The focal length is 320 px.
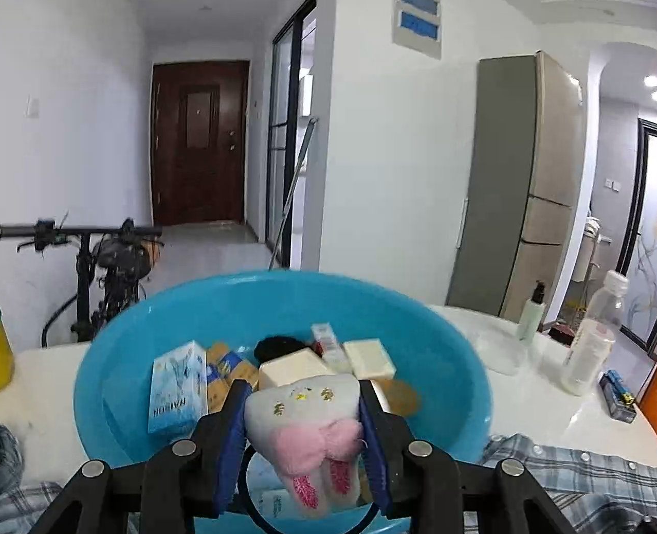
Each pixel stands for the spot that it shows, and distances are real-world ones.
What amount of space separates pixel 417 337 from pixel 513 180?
154.6 centimetres

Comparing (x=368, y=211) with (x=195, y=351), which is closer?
(x=195, y=351)

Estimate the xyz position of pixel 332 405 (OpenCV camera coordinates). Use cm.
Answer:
(0.2, 4.5, 9.6)

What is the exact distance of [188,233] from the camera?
11.729 feet

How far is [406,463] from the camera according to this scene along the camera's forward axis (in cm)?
6.9

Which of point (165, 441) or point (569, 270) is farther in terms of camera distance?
point (569, 270)

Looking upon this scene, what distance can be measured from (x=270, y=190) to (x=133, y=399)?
9.521ft

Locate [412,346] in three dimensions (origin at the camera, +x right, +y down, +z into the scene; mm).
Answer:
(90, 82, 320)

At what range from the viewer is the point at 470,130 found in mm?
1631

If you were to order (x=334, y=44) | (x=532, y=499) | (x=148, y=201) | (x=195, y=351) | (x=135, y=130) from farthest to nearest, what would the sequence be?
(x=148, y=201), (x=135, y=130), (x=334, y=44), (x=195, y=351), (x=532, y=499)

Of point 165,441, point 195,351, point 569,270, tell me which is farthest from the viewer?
point 569,270

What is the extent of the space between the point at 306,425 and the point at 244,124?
3.987 metres

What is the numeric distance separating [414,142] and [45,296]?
1842mm

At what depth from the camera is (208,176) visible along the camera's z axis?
3.568 meters

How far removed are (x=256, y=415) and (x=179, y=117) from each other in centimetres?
398.9

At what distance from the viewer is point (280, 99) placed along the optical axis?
2.484m

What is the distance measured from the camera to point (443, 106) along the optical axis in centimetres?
152.0

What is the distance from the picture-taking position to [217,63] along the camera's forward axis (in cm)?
308.0

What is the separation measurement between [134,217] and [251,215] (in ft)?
4.744

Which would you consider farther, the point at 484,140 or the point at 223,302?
the point at 484,140

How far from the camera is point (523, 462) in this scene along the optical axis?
237 mm

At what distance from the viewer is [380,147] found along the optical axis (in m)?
1.495

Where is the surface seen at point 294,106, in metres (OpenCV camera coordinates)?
(-0.228, -1.220, 2.166)
